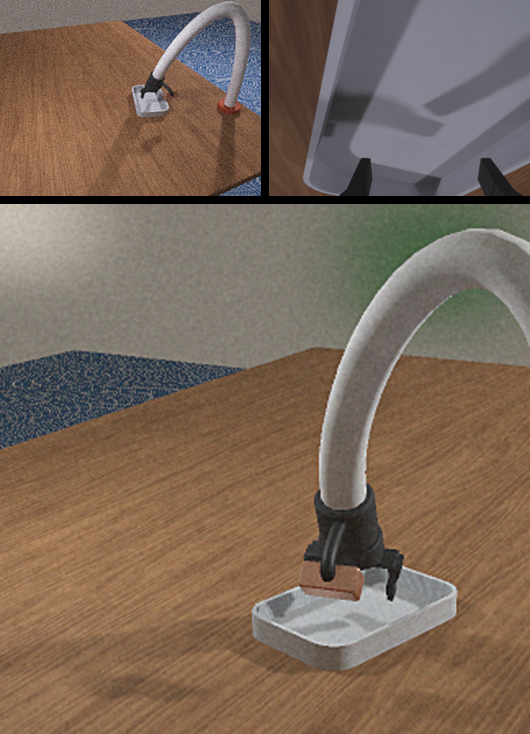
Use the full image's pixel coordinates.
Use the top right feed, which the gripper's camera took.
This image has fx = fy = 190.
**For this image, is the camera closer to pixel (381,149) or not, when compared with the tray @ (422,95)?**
no

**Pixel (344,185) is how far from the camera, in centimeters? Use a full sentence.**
The camera is separated from pixel (344,185) by 18.0 cm.

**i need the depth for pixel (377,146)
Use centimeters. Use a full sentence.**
Pixel (377,146) is at a depth of 15.7 cm.

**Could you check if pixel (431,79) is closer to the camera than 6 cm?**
no

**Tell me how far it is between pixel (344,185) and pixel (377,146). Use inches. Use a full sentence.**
From pixel (344,185) to pixel (377,146) it is 2.3 in.

